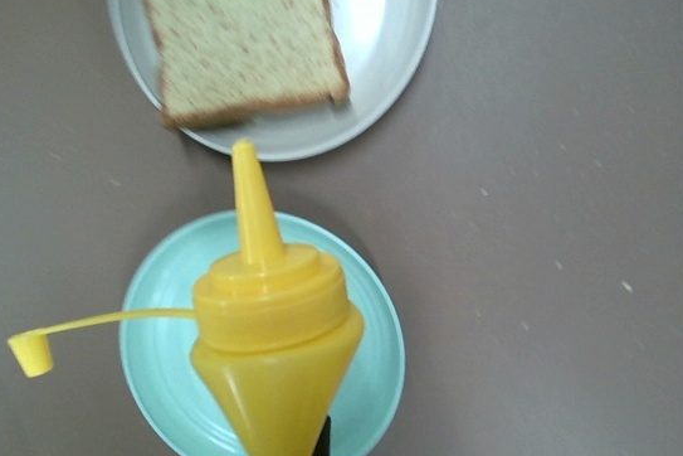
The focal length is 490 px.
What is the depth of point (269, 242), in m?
0.12
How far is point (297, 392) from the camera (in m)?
0.11
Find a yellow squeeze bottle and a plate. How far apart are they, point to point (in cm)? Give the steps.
Yellow squeeze bottle: at (279, 324), depth ≈ 11.1 cm
Plate: at (383, 3), depth ≈ 29.9 cm
Offset across the image ≈ 18.1 cm
Depth offset = 29.9 - 11.1 = 18.8 cm
Distance = sqrt(offset across the image^2 + depth offset^2) = sqrt(18.1^2 + 18.8^2) = 26.1 cm
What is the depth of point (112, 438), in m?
0.39
